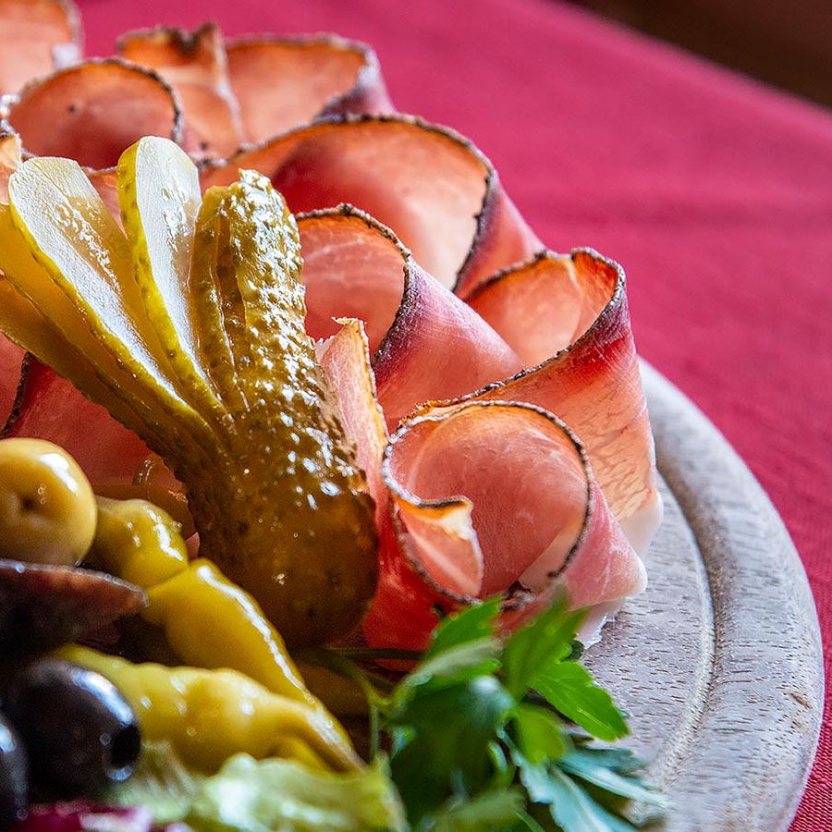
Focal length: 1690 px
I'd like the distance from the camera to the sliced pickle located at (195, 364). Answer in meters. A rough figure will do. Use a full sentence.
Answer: The sliced pickle located at (195, 364) has a depth from the camera of 0.22 meters.
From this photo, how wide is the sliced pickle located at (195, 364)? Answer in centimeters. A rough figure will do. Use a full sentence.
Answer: The sliced pickle located at (195, 364) has a width of 3 centimeters.
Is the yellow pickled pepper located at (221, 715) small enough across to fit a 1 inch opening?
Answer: yes
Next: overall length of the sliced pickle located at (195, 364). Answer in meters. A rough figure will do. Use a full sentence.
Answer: The maximum extent of the sliced pickle located at (195, 364) is roughly 0.07 meters.
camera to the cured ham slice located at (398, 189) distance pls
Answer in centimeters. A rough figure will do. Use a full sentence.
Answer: The cured ham slice located at (398, 189) has a depth from the camera of 29 centimeters.
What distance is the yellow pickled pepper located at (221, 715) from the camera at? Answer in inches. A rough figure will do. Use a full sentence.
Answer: The estimated depth of the yellow pickled pepper located at (221, 715) from the camera is 8 inches.
